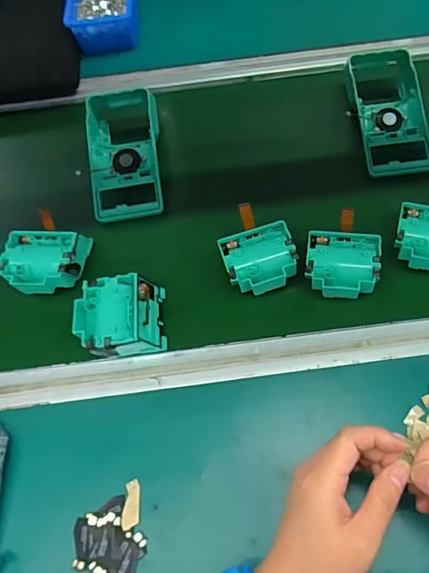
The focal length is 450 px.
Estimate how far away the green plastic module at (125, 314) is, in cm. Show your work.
Opposite edges: (71, 323), (163, 323)
Physical size: about 9.1 cm
Size in pixels = 163 - 71 = 92 px
Depth = focal length * physical size / size in pixels = 450 * 9.1 / 92 = 44.5 cm
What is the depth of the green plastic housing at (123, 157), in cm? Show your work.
Opposite edges: (119, 91), (130, 219)
Physical size: about 16.4 cm
Size in pixels = sqrt((130 - 119)^2 + (219 - 91)^2) = 128 px
Depth = focal length * physical size / size in pixels = 450 * 16.4 / 128 = 57.7 cm
